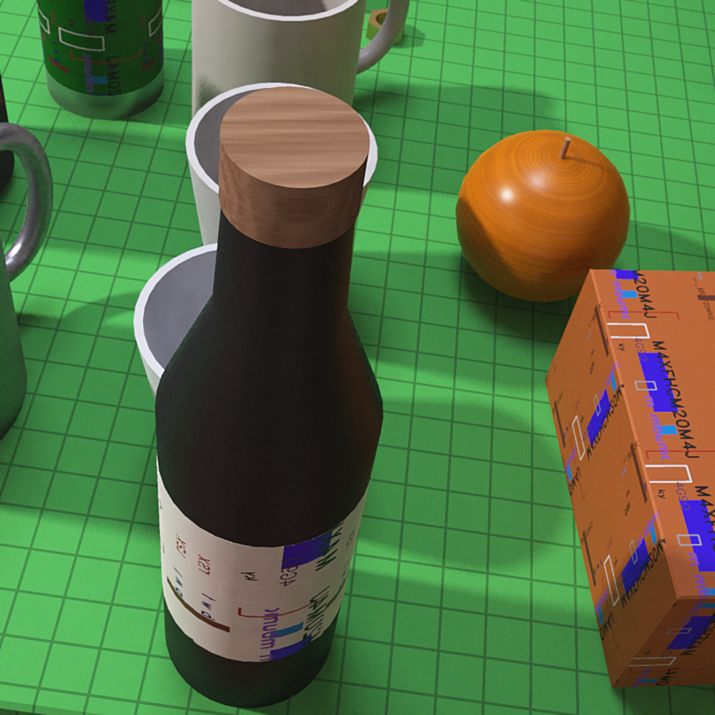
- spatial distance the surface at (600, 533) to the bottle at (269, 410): 19.7 centimetres.
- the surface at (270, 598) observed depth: 32.6 centimetres.
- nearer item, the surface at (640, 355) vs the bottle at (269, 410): The bottle at (269, 410).
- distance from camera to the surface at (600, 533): 42.3 centimetres.
